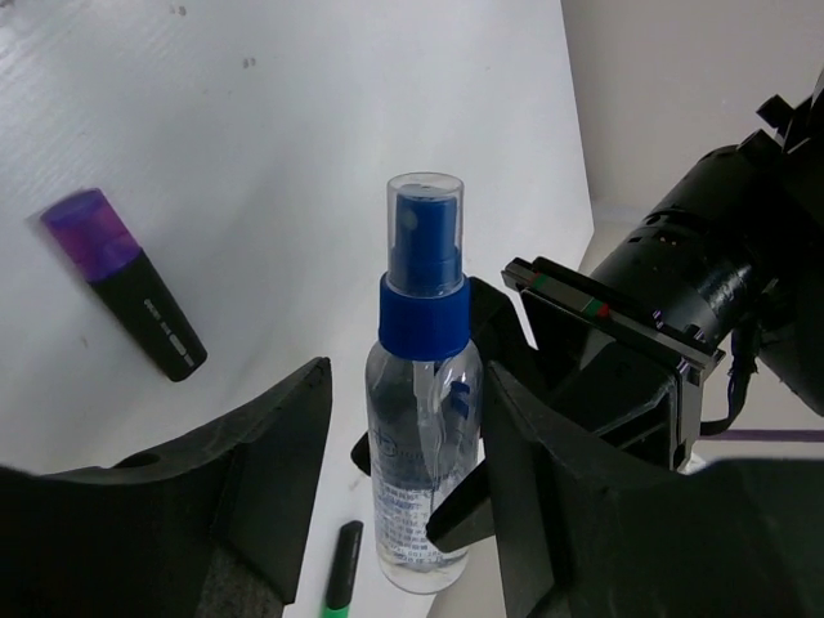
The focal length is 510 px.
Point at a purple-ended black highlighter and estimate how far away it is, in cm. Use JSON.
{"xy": [84, 224], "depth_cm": 20.6}
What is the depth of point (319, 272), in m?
0.348
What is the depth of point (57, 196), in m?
0.210
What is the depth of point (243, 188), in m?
0.284
